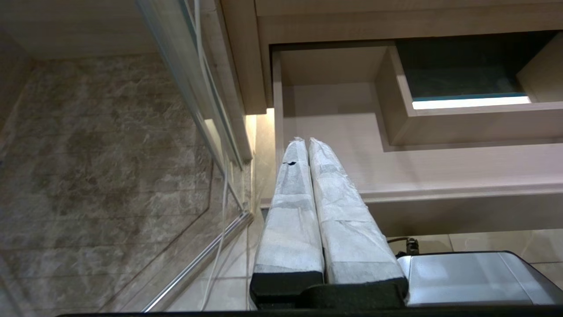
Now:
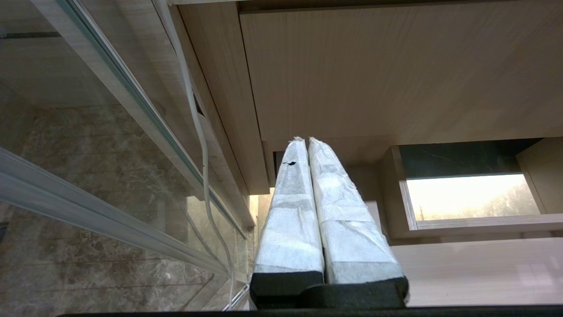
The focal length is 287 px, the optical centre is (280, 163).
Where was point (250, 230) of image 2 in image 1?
[247, 163]
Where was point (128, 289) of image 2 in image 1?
[121, 219]
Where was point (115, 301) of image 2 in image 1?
[108, 230]
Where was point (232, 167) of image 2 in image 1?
[226, 52]
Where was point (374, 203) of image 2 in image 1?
[372, 116]
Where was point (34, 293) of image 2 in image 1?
[26, 224]
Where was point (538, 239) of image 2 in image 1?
[540, 146]
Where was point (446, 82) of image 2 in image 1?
out of view
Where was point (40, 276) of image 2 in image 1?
[32, 208]
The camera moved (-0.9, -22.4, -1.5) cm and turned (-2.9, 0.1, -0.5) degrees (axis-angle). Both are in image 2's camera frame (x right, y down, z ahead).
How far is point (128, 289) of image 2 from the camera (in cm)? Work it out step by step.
Same point in image 1: (121, 219)
Lens distortion: small
With the camera's turn undone = (121, 219) rotated by (2.9, -0.1, 0.5) degrees = (121, 203)
Disparity in y = 203 - 289 = -86 px
Pixels from centre = 203 - 163 = 40 px
Depth = (focal length * move down - pixels from centre * move ahead) / disparity = (287 * (-22.4) - 40 * (-1.5)) / (-86) = (-6428.8 - (-60)) / (-86) = -6368.8 / (-86) = 74.1 cm
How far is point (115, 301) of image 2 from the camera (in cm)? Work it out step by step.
Same point in image 1: (108, 230)
Lens distortion: small
With the camera's turn undone = (108, 230) rotated by (2.9, -0.1, 0.5) degrees = (109, 213)
Disparity in y = 213 - 301 = -88 px
Pixels from centre = 213 - 163 = 50 px
Depth = (focal length * move down - pixels from centre * move ahead) / disparity = (287 * (-22.4) - 50 * (-1.5)) / (-88) = (-6428.8 - (-75)) / (-88) = -6353.8 / (-88) = 72.2 cm
